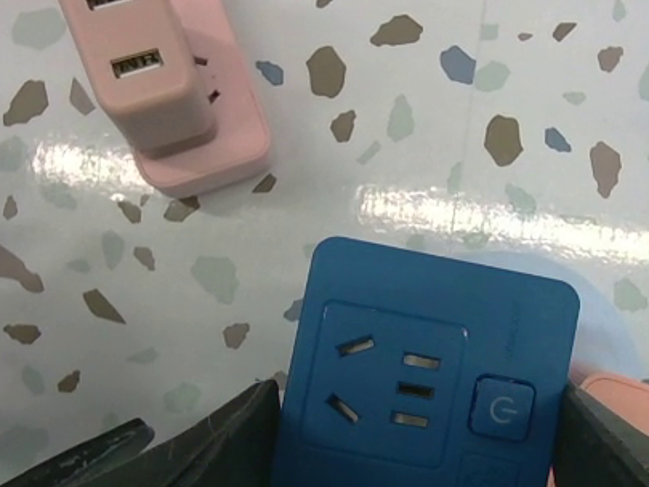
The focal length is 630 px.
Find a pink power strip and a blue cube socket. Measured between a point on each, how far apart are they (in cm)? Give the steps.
Pink power strip: pixel (236, 154), depth ≈ 20.7 cm
Blue cube socket: pixel (428, 378), depth ≈ 13.3 cm
Gap in the image plane ≈ 9.2 cm
Depth gap = 20.7 − 13.3 = 7.4 cm
Distance = √(gap in the image plane² + depth gap²) = √(9.2² + 7.4²) = 11.8 cm
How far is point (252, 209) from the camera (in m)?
0.236
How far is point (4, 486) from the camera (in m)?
0.139
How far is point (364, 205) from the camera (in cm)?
23.8
